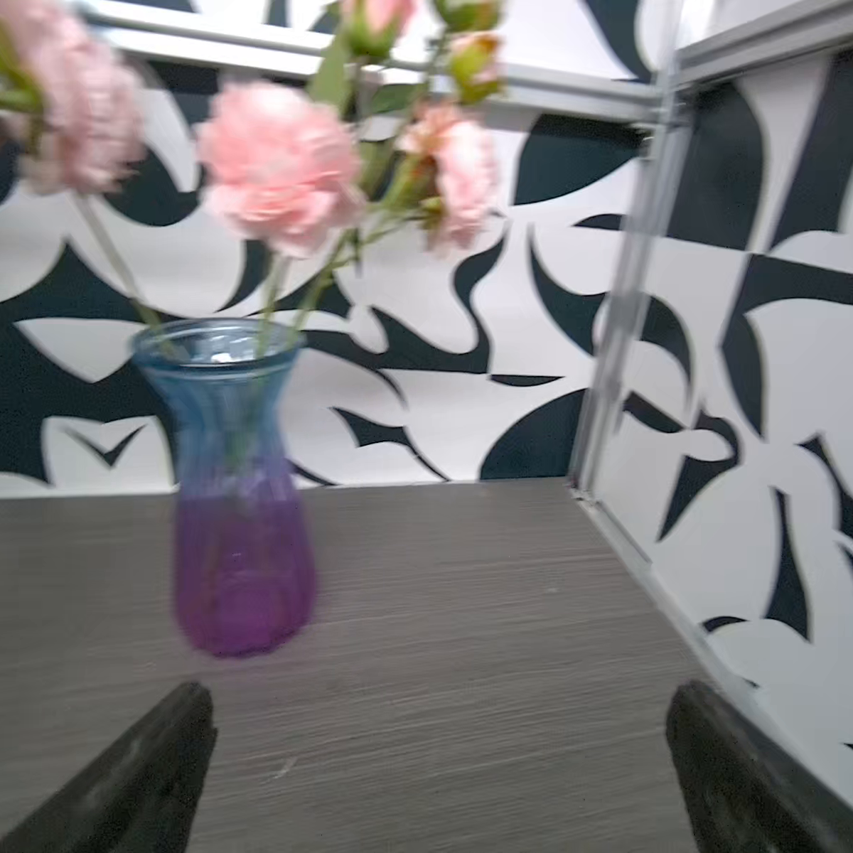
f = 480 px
Given the gripper's current pointing direction, how far ahead of the fingertips is the vase at pixel (215, 365), in cm? Just the number.
19.5
Could you tell me how far to the left or right the vase at pixel (215, 365) is from the fingers, in cm? Just the number. Count left as positive.
+12.7
